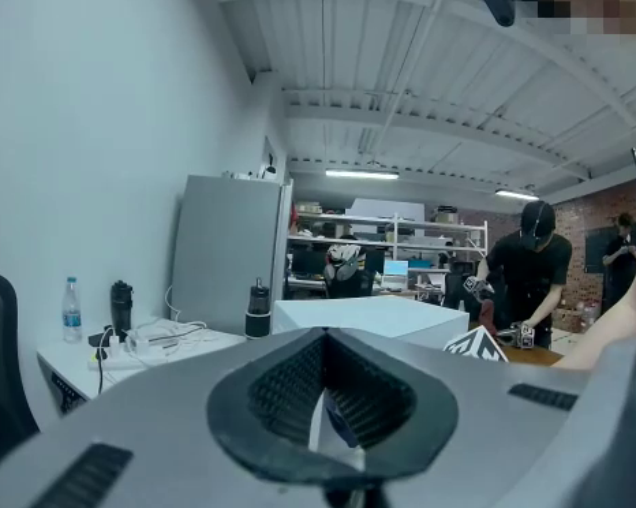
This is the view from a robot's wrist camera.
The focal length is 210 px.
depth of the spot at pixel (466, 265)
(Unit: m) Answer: 2.39 m
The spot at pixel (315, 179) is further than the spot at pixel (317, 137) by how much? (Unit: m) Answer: 1.16 m
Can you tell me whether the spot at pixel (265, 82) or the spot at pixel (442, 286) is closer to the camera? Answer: the spot at pixel (265, 82)
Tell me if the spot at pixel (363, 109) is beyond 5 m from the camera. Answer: no
